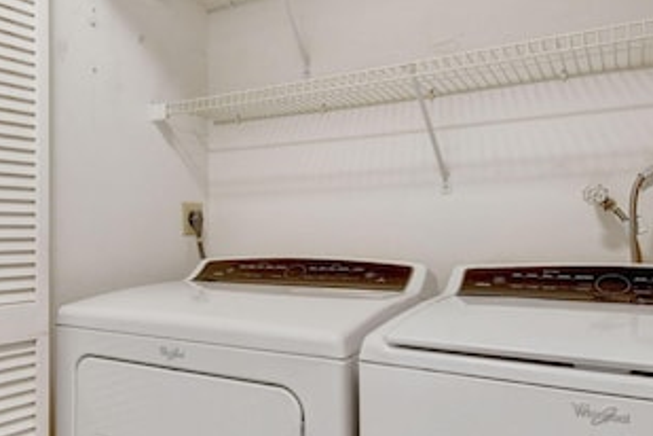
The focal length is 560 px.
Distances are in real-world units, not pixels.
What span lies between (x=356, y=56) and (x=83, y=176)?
1.02 metres

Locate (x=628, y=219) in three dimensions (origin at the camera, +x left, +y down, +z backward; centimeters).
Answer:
(-73, 0, -164)

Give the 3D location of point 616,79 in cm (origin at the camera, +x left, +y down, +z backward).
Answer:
(-73, -37, -171)

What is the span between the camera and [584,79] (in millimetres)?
1733

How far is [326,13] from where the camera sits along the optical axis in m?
2.05

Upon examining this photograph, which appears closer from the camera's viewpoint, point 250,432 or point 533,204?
point 250,432

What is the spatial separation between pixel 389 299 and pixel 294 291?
0.29 meters

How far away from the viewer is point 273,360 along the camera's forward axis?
3.73 ft

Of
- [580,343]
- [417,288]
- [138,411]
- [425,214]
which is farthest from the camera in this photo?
[425,214]

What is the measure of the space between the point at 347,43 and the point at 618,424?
1449mm

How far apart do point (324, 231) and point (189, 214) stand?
0.52 m

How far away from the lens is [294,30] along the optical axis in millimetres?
2037

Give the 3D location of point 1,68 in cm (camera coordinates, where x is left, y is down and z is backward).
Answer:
(78, -36, -121)

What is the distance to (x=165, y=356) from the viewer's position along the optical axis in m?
1.23

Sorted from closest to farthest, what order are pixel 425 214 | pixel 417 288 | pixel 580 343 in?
pixel 580 343, pixel 417 288, pixel 425 214

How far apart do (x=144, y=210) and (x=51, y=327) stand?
563 millimetres

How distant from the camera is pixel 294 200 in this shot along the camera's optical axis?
2.08 m

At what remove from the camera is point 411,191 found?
1909mm

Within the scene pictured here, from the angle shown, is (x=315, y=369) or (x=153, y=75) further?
(x=153, y=75)

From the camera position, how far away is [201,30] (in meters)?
2.20

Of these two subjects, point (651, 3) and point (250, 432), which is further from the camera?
point (651, 3)

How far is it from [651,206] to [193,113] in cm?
139

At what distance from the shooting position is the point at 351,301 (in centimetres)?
142
